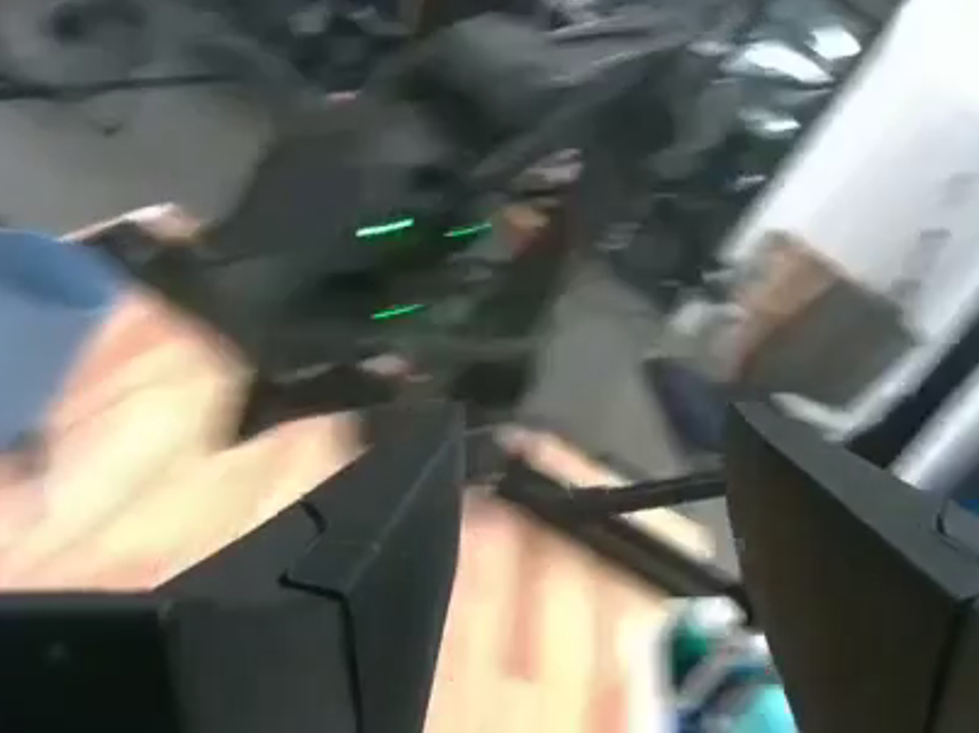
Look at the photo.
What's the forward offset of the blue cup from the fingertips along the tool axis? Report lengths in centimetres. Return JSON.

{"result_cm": 30.7}

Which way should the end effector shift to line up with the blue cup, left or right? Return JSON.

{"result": "left"}

